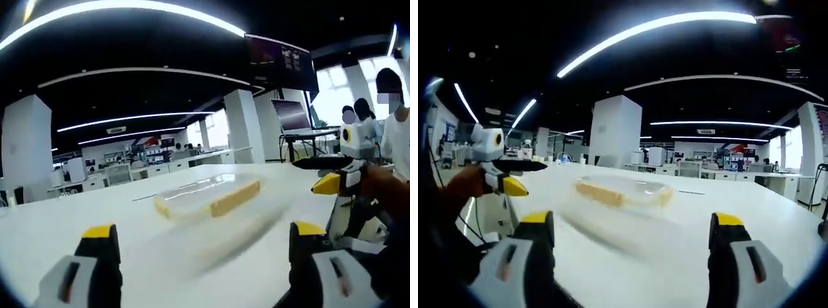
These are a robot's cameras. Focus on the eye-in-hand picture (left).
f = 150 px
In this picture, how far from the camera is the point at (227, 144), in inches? 215.0 inches
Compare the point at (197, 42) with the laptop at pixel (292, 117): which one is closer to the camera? the laptop at pixel (292, 117)
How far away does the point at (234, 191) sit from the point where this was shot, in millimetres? 217 millimetres
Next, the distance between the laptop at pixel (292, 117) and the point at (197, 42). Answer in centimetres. 234.8 centimetres
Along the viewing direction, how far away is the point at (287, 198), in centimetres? 31.6 centimetres
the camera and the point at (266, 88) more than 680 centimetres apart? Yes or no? no
